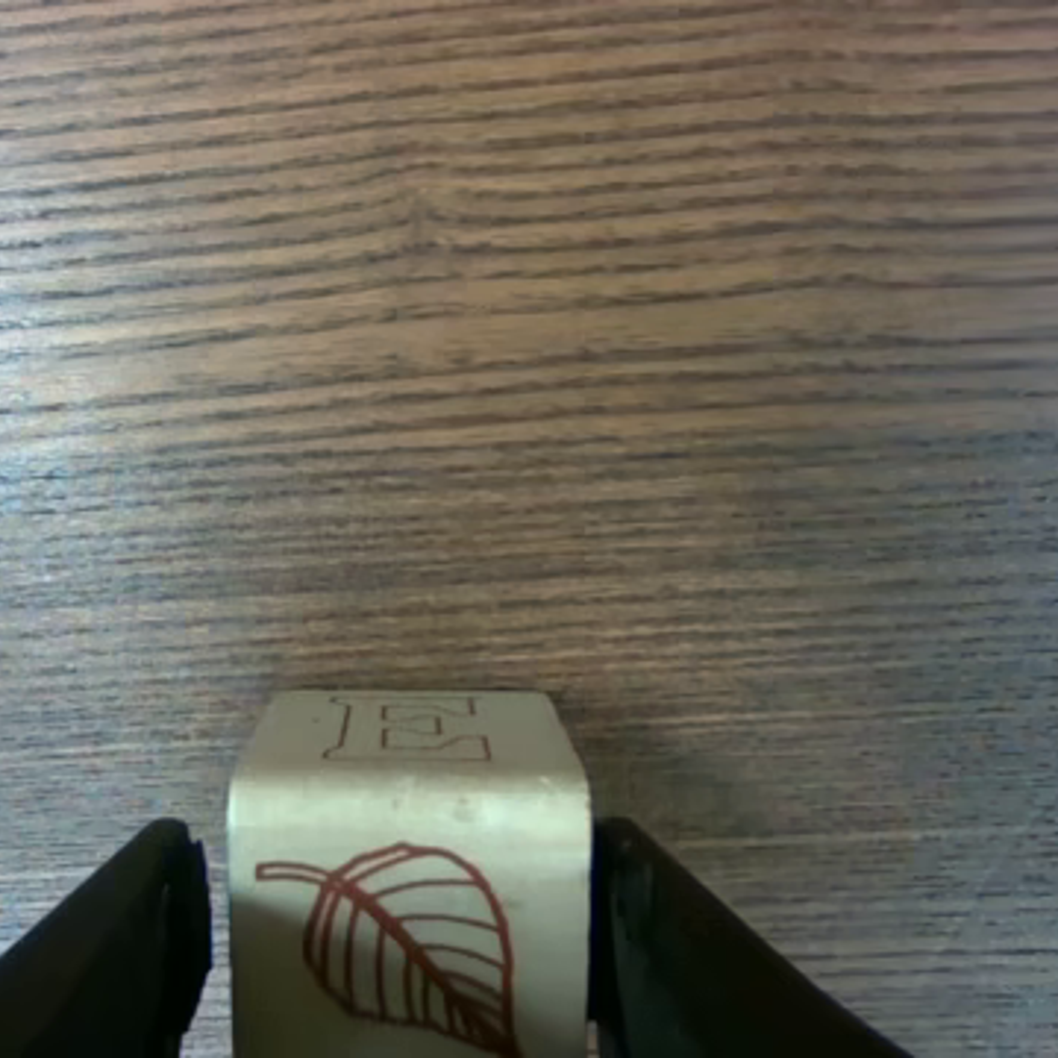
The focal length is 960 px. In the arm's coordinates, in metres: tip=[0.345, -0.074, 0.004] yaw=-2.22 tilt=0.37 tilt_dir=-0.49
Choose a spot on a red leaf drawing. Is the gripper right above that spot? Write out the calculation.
Red leaf drawing: pixel (407, 924)
Going straight down, the gripper lands at: (388, 868)
Offset right in the image ≈ 0.003 m
Offset up in the image ≈ 0.003 m
Image right, in the arm's axes = (cos(yaw), sin(yaw)) = (cos(-2.22), sin(-2.22)) = (-0.605, -0.797)
Image up, in the arm's axes = (-sin(yaw), cos(yaw)) = (0.797, -0.605)
Move = offset right × image right + offset up × image up = 0.003 × (-0.605, -0.797) + 0.003 × (0.797, -0.605) = (0.001, -0.004) m
Goal = tip + move = (0.345, -0.074) + (0.001, -0.004) = (0.346, -0.078) m
Length of the move = √(0.001² + (-0.004)²) = 0.004 m
Lined up (within 0.02 m)? 0.004 < 0.02, so yes
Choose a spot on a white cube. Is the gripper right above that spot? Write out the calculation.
White cube: pixel (407, 797)
Going straight down, the gripper lands at: (388, 868)
Offset right in the image ≈ 0.003 m
Offset up in the image ≈ 0.013 m
Image right, in the arm's axes = (cos(yaw), sin(yaw)) = (cos(-2.22), sin(-2.22)) = (-0.605, -0.797)
Image up, in the arm's axes = (-sin(yaw), cos(yaw)) = (0.797, -0.605)
Move = offset right × image right + offset up × image up = 0.003 × (-0.605, -0.797) + 0.013 × (0.797, -0.605) = (0.009, -0.010) m
Goal = tip + move = (0.345, -0.074) + (0.009, -0.010) = (0.354, -0.084) m
Length of the move = √(0.009² + (-0.010)²) = 0.013 m
Lined up (within 0.02 m)? 0.013 < 0.02, so yes
